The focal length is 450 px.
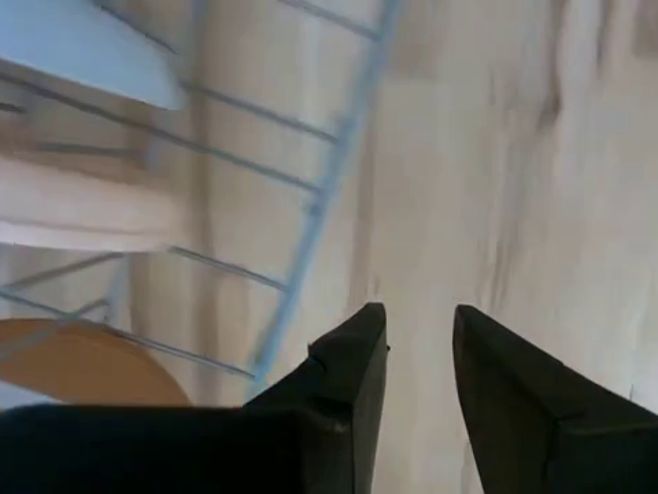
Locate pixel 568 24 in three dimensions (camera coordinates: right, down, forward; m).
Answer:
(0.164, -0.153, 0.289)

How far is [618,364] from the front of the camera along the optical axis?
12.86 inches

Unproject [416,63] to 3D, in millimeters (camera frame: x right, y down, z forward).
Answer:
(60, -125, 298)

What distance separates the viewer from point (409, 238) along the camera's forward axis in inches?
12.54

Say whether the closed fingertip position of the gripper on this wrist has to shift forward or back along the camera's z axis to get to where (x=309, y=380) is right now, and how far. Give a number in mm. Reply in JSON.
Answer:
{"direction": "back", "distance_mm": 40}

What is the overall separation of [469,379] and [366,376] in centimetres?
2.9

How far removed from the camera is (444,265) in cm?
32.0

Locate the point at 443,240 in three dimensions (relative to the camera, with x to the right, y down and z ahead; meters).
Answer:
(0.084, -0.004, 0.318)

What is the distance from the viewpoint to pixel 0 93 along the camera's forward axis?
12.37 inches

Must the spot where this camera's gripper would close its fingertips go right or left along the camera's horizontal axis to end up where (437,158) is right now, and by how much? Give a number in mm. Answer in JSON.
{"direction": "right", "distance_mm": 57}

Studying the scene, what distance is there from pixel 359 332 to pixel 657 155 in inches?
12.82

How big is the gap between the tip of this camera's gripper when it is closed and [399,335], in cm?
22.9

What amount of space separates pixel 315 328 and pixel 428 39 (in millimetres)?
219

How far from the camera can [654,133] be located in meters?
0.30

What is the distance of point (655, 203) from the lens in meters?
0.31

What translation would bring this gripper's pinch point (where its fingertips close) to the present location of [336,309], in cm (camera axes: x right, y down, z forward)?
(-1.4, 2.6, 22.2)

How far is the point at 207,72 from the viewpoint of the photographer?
12.01 inches

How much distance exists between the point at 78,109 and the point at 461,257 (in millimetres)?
283

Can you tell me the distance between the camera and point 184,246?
32.7 cm

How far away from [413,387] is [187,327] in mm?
176

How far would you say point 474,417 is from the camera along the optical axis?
86mm

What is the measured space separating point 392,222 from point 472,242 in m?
0.06
